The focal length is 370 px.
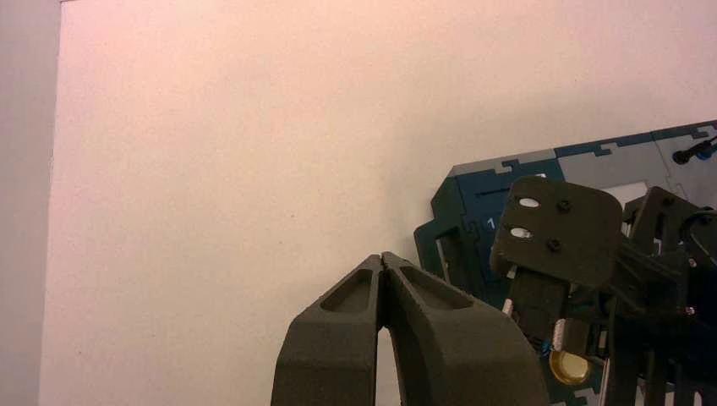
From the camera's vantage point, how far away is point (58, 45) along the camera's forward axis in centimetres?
48.1

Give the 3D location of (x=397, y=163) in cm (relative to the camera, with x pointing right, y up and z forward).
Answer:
(4.8, 4.9, 43.4)

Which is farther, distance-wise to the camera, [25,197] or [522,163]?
[25,197]

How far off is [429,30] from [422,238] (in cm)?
31.1

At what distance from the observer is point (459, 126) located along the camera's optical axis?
44.8 centimetres

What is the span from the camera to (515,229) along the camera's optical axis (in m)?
0.156

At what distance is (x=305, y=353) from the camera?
7.1cm

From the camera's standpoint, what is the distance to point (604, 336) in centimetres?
20.3

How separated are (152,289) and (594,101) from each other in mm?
570

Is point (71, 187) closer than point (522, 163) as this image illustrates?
No

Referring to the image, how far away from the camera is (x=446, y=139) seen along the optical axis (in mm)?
443

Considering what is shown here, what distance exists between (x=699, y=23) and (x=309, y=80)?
1.741 ft

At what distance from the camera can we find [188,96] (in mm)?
459

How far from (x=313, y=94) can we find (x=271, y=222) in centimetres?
17.0

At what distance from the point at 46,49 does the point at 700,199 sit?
75.3 cm

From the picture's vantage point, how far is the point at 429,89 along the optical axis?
0.462 meters

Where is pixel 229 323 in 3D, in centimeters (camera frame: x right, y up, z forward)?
(-13.4, -12.5, 38.4)

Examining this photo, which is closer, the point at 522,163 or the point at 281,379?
the point at 281,379

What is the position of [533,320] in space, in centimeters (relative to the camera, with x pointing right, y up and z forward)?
(7.5, -5.0, 15.5)

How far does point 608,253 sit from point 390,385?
0.282 m

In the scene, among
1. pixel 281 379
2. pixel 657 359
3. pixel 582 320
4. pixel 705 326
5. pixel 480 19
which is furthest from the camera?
pixel 480 19

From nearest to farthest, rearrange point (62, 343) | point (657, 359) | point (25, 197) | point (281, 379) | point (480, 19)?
point (281, 379) → point (657, 359) → point (62, 343) → point (25, 197) → point (480, 19)

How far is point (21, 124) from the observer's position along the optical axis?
430 mm
